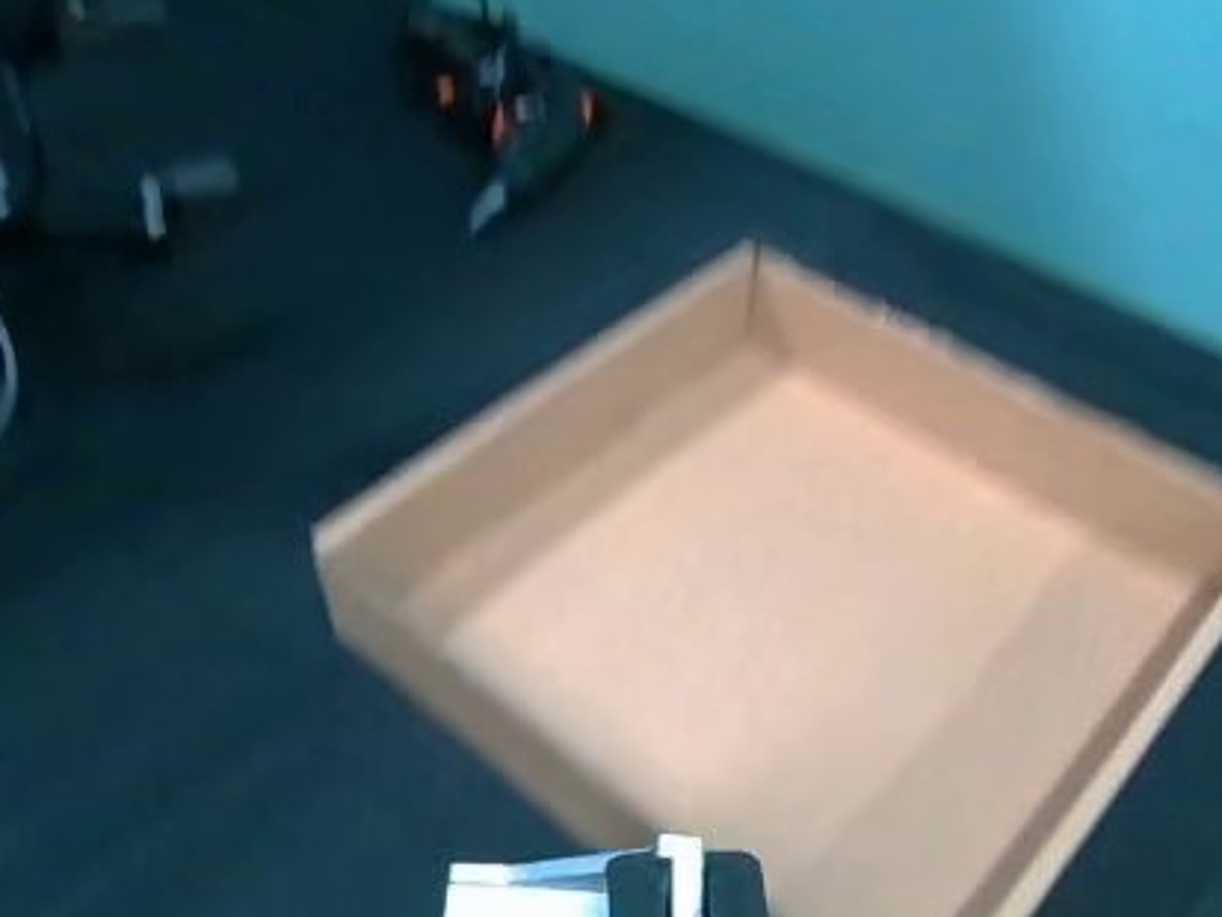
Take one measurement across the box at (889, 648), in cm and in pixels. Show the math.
True size ≈ 20.1 cm
Edge pixels: (487, 414), (1121, 784)
Apparent size = √((1121 − 487)² + (784 − 414)²) = 734 px
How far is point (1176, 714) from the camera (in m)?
0.334
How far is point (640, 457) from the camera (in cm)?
40.3
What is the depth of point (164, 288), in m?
0.468
